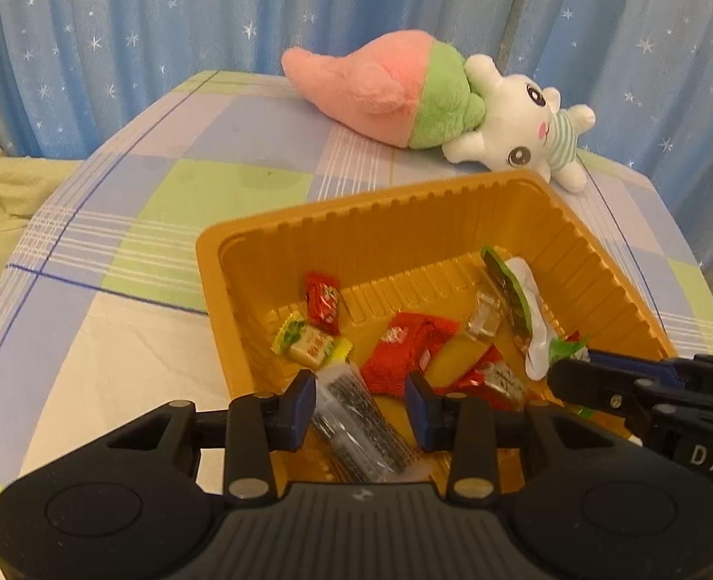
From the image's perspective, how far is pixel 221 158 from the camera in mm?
368

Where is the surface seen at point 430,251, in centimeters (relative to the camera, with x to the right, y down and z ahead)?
(5.7, -3.0, 29.4)

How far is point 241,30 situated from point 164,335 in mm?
535

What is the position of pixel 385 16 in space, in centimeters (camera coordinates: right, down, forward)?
(4.7, -46.3, 52.9)

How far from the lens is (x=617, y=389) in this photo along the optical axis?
12.5 cm

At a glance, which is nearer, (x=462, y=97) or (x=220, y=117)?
(x=462, y=97)

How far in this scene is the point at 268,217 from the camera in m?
0.226

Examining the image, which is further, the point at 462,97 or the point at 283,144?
the point at 283,144

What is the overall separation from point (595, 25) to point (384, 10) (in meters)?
0.364

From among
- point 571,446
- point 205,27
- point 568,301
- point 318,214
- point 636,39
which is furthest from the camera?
point 205,27

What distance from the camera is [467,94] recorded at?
13.70 inches

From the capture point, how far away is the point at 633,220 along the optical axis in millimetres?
412

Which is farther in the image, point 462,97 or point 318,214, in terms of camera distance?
point 462,97

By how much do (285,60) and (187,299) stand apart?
341 millimetres

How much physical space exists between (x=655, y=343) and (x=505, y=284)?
4.96 inches

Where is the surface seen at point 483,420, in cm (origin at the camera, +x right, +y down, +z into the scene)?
(3.1, 3.2, 8.6)

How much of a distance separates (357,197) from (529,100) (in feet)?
0.829

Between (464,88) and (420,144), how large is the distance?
0.256ft

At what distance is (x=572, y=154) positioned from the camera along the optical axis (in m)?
0.402

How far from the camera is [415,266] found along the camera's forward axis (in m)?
0.296

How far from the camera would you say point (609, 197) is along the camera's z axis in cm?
43.6

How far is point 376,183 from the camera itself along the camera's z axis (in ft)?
1.214

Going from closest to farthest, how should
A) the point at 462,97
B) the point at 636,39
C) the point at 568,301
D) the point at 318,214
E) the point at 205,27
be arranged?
the point at 318,214 < the point at 568,301 < the point at 462,97 < the point at 636,39 < the point at 205,27
